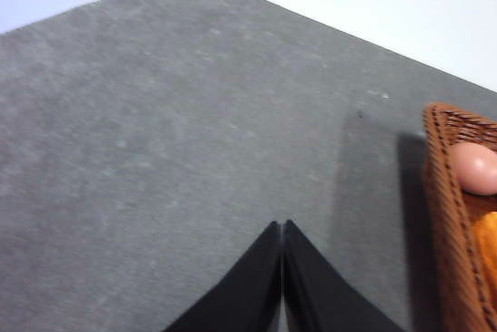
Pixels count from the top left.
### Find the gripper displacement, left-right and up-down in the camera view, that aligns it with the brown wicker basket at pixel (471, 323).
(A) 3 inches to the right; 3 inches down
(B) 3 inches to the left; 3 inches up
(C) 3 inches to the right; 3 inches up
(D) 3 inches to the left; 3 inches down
A

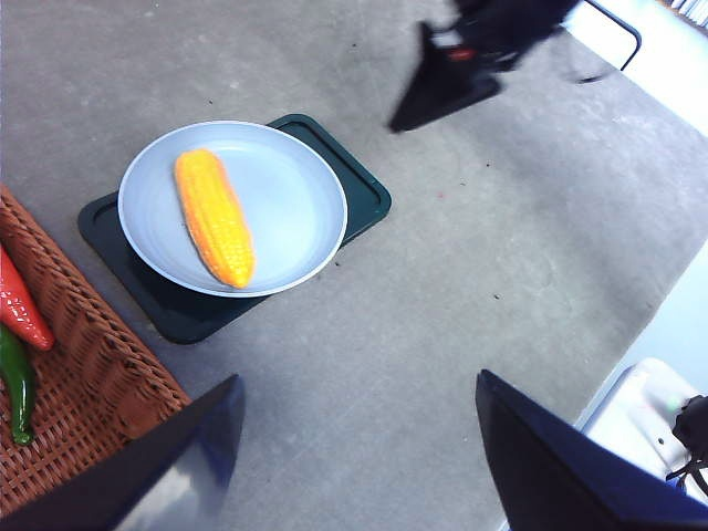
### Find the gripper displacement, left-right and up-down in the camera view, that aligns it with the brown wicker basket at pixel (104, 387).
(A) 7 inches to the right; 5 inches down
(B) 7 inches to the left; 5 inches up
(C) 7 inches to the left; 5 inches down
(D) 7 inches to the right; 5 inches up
C

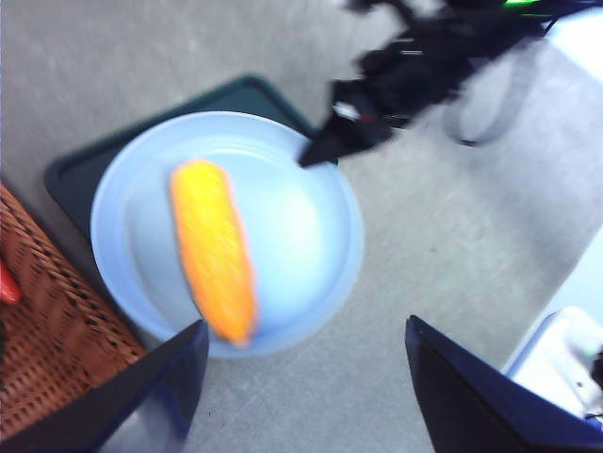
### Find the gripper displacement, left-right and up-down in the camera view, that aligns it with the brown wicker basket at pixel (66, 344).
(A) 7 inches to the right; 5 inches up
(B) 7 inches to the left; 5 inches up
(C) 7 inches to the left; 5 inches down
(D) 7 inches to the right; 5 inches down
C

